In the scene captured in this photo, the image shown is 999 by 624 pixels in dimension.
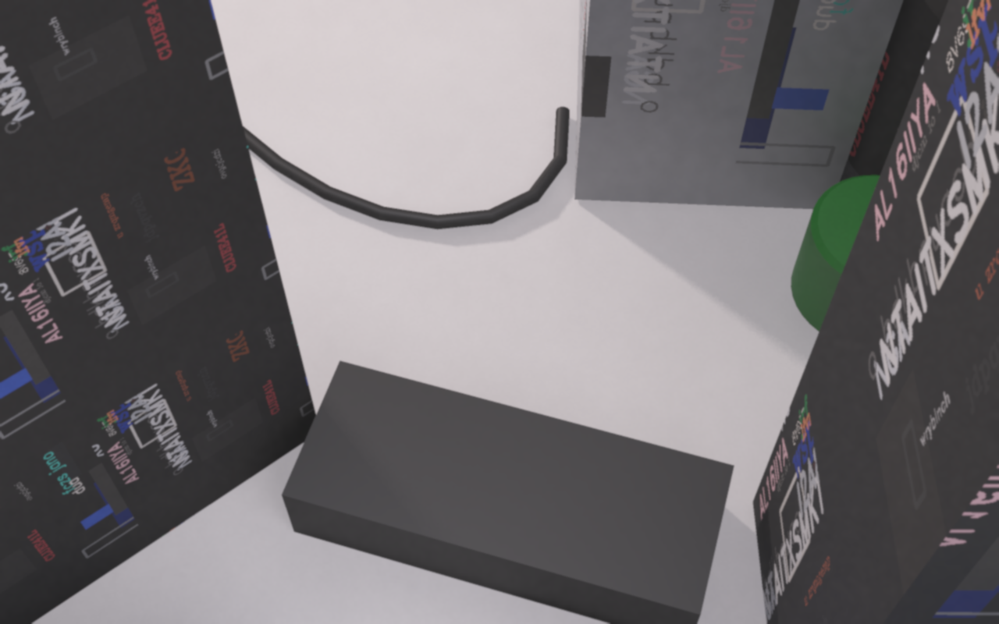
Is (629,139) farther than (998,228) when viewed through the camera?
Yes

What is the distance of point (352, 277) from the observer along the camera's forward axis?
0.322 meters

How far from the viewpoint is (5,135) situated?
0.178 metres

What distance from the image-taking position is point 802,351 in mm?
310

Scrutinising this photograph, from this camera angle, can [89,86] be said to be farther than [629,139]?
No

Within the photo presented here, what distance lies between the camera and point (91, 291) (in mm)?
212

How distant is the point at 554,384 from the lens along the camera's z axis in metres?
0.305

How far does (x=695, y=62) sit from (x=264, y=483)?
0.450 ft

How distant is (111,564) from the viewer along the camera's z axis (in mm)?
277

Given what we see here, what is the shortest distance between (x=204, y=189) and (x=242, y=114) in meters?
0.145

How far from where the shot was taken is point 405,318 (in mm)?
315

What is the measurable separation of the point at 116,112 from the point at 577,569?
0.427ft

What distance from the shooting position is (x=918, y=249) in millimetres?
173

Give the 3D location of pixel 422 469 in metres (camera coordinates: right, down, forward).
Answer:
(-0.016, 0.034, 0.271)

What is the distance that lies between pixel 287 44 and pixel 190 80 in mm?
179

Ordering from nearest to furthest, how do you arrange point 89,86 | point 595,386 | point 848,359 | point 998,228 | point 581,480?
point 998,228
point 89,86
point 848,359
point 581,480
point 595,386

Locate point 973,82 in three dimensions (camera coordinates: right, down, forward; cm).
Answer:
(5.7, -2.7, 15.3)

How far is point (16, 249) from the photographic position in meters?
0.194

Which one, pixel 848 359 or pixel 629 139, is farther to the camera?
pixel 629 139

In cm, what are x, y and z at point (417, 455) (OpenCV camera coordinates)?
(-1.8, 3.1, 27.3)

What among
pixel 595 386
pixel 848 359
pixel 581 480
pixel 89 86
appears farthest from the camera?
pixel 595 386

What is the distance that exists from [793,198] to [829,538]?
0.131m

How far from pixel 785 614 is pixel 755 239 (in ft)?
0.358
